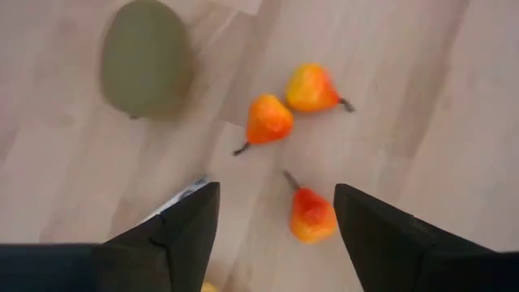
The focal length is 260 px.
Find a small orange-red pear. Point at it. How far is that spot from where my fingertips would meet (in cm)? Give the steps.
Where the fingertips would meet: at (283, 193), depth ≈ 10.9 cm
Small orange-red pear: at (312, 96), depth ≈ 16.1 cm
Forward = object depth − fingertip depth = 16.1 − 10.9 = 5.2 cm
Right of the fingertips ≈ 2.3 cm
Down from the fingertips ≈ -5.1 cm
Total distance = √(forward² + right² + down²) = √(5.2² + 2.3² + (-5.1)²) = 7.6 cm
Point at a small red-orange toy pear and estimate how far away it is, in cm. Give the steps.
Pixel: (271, 118)
Edges: (247, 123), (285, 136)
Apparent size = √((285 − 247)² + (136 − 123)²) = 40 px
Physical size ≈ 2.6 cm
Distance = focal length × physical size ÷ apparent size = 260 × 2.6 ÷ 40 = 16.9 cm
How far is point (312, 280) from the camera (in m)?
0.18
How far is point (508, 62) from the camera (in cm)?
18.3
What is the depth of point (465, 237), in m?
0.18
